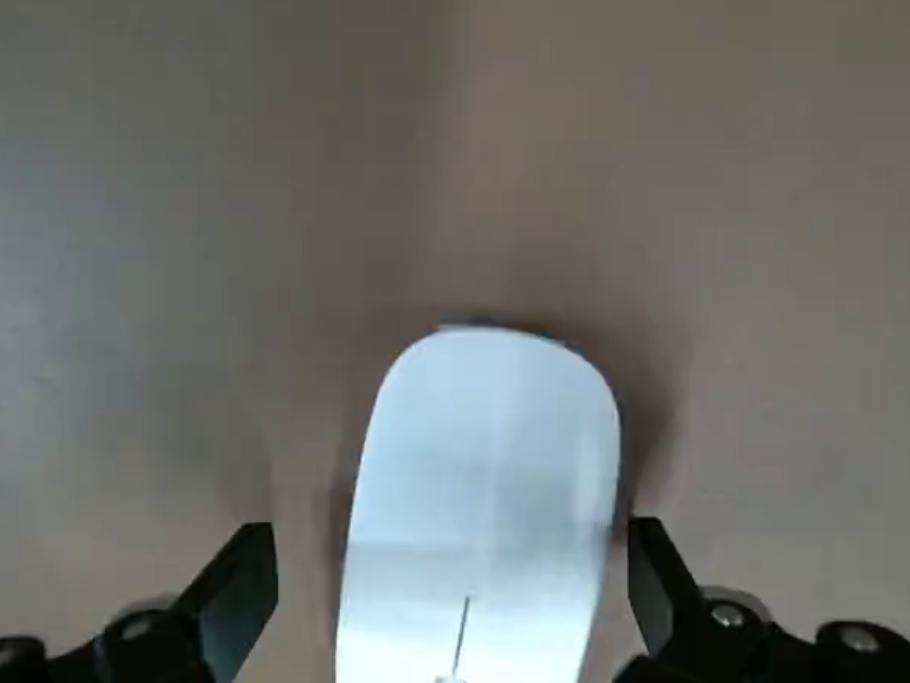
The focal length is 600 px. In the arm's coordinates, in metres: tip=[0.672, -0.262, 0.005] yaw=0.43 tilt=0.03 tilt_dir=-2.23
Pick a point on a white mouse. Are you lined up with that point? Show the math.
White mouse: pixel (482, 509)
Going straight down, the gripper lands at: (457, 524)
Offset right in the picture ≈ 0.008 m
Offset up in the picture ≈ 0.014 m
Picture right, in the arm's axes = (cos(yaw), sin(yaw)) = (cos(0.43), sin(0.43)) = (0.909, 0.417)
Picture up, in the arm's axes = (-sin(yaw), cos(yaw)) = (-0.417, 0.909)
Move = offset right * picture right + offset up * picture up = 0.008 * (0.909, 0.417) + 0.014 * (-0.417, 0.909) = (0.001, 0.016) m
Goal = tip + move = (0.672, -0.262) + (0.001, 0.016) = (0.673, -0.246) m
Distance to move = sqrt(0.001^2 + 0.016^2) = 0.016 m
Lined up (within 0.02 m)? 0.016 < 0.02, so yes
